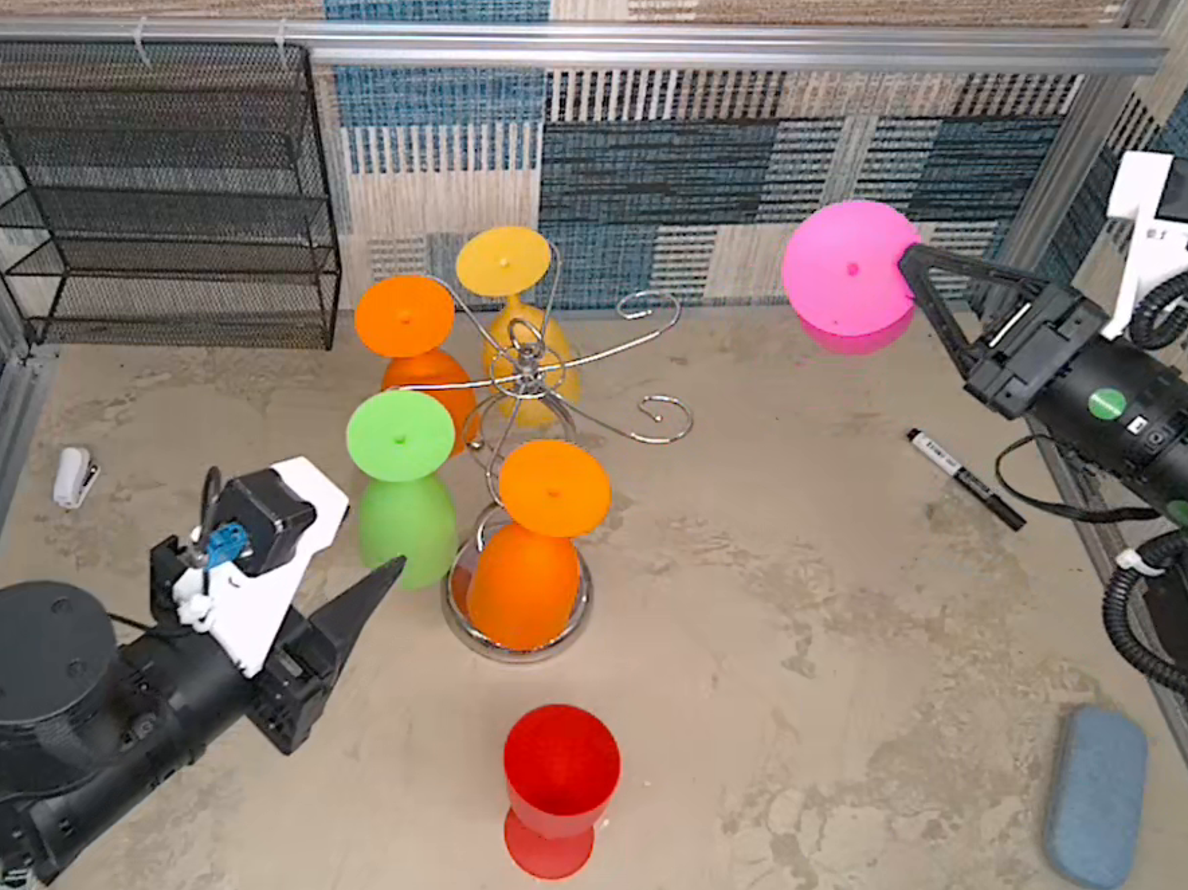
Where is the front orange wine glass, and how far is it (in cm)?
(524, 589), 73.0 cm
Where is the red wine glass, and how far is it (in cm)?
(563, 763), 76.0 cm
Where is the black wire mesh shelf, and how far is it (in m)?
(130, 193), 1.126 m
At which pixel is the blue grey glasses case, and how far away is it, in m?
(1097, 788), 0.844 m
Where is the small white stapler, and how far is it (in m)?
(75, 465), 1.056 m
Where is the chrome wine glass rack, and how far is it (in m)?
(557, 649), 0.960 m
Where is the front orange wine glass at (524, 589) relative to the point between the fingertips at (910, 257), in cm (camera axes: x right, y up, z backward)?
-20.6, -21.3, -16.5
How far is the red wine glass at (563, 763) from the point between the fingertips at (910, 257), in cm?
43.5
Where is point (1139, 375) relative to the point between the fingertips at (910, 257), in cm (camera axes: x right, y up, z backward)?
7.9, -6.8, 7.2
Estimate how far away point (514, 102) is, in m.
1.056
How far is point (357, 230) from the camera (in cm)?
117.0
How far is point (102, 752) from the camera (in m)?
0.375
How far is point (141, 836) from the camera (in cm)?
85.7
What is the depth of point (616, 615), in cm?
98.0
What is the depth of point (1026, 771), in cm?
88.5
